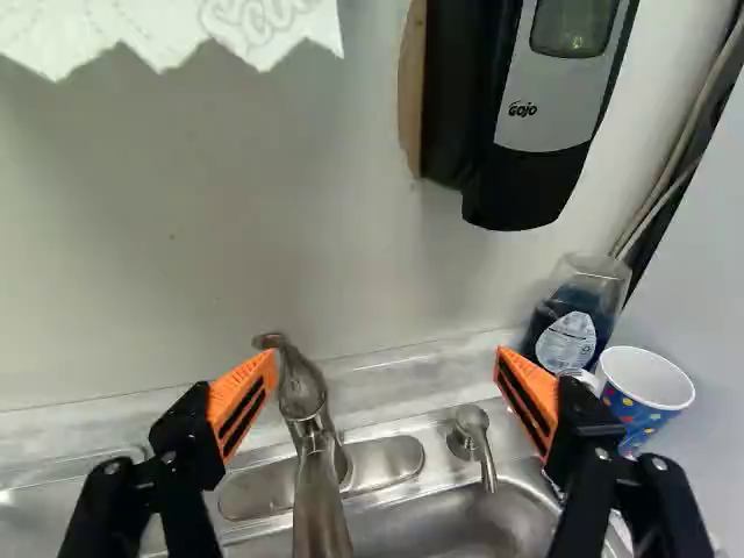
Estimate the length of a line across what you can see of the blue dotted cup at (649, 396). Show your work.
Physical size ≈ 9.0 cm
Edges: (633, 347), (660, 428)
Size in pixels = √((660 - 633)² + (428 - 347)²) = 85 px
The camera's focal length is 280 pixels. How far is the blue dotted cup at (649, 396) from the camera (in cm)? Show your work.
Distance from the camera = focal length × physical size / size in pixels = 280 × 9.0 / 85 = 29.6 cm
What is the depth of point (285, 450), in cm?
38.2
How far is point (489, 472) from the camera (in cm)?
29.0
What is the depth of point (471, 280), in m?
0.366
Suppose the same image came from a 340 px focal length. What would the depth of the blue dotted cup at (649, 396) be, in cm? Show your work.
Distance from the camera = focal length × physical size / size in pixels = 340 × 9.0 / 85 = 36.0 cm
